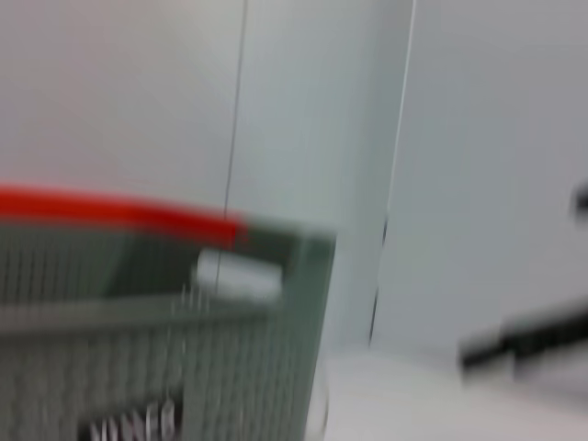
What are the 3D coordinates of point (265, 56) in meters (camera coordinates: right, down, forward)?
(-0.027, -0.199, 0.666)

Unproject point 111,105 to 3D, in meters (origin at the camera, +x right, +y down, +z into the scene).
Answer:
(-0.163, -0.110, 0.519)

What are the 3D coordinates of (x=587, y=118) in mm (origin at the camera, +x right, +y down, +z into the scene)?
(422, -149, 798)

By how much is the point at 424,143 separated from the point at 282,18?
358 mm

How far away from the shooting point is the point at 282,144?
713 mm

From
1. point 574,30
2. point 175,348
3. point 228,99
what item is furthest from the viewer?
point 574,30

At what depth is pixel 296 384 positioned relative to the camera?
0.367m

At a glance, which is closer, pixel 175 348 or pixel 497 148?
pixel 175 348

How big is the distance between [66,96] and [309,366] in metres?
0.310

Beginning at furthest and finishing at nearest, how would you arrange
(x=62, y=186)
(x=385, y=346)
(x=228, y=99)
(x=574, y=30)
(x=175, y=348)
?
(x=385, y=346) > (x=574, y=30) > (x=228, y=99) > (x=62, y=186) > (x=175, y=348)

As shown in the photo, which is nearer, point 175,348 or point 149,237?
point 175,348

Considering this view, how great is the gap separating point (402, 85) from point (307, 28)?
0.271m

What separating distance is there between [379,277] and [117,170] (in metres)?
0.552

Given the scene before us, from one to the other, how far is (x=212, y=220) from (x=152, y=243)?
7.3 cm

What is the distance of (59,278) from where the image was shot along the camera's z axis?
0.489 meters

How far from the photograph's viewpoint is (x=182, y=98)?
22.80 inches

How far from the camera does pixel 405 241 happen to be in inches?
36.91

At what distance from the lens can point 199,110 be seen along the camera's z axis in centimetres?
59.9

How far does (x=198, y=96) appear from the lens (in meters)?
0.595

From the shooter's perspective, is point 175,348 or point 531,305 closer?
point 175,348

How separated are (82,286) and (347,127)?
0.465 metres

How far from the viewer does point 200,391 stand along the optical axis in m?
0.294

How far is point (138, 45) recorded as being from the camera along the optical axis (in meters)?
0.531
